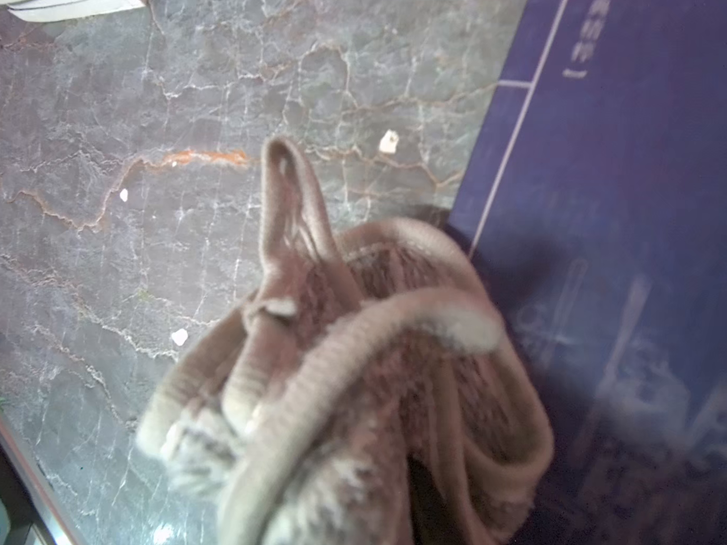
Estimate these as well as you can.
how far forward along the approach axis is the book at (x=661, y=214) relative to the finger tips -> 1.3 centimetres from the fingertips.
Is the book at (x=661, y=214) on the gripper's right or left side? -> Hmm, right.
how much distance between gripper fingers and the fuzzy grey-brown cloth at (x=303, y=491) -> Something like 5.1 centimetres.
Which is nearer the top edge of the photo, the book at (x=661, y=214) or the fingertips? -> The book at (x=661, y=214) is closer to the top edge than the fingertips.
